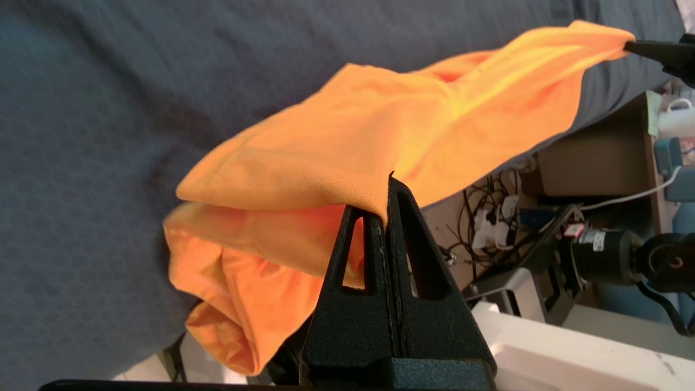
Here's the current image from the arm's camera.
Query: Ranking the point at (171, 202) and the point at (273, 218) by distance from the camera, which comes out farther? Return JSON.
Result: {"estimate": "point at (171, 202)"}
Query: does the point at (233, 278) sit closer to the lens than the point at (261, 197) does
Return JSON.
Result: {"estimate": false}
Query: the camera and the point at (224, 295) less than 400 millimeters apart? Return JSON.
Result: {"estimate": true}
Query: From the camera, how far is the point at (186, 246) in millimetres? Return JSON.
Result: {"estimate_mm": 187}
Query: What's the straight distance from the point at (186, 246) over to the point at (224, 295) in millimetres? Return JSON.
Result: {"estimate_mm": 39}
Query: Tell me how far into the scene the point at (202, 321) sits, measured from the camera. In millimetres, please. Return JSON.
Result: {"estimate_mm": 225}
